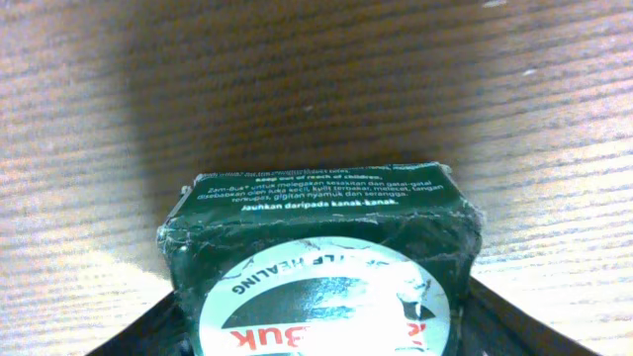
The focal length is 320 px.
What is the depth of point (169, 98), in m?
0.075
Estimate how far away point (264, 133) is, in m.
0.078
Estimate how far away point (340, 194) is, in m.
0.066
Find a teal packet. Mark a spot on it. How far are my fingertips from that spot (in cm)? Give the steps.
Where the fingertips would meet: pixel (313, 294), depth ~ 9.5 cm
Teal packet: pixel (319, 256), depth ~ 6.0 cm
Ahead = object depth - fingertip depth = 6.0 - 9.5 = -3.5 cm
Right of the fingertips ~ 0.1 cm
Down from the fingertips ~ -2.0 cm
Straight-line distance = sqrt(ahead**2 + right**2 + down**2) = sqrt((-3.5)**2 + 0.1**2 + (-2.0)**2) = 4.0 cm
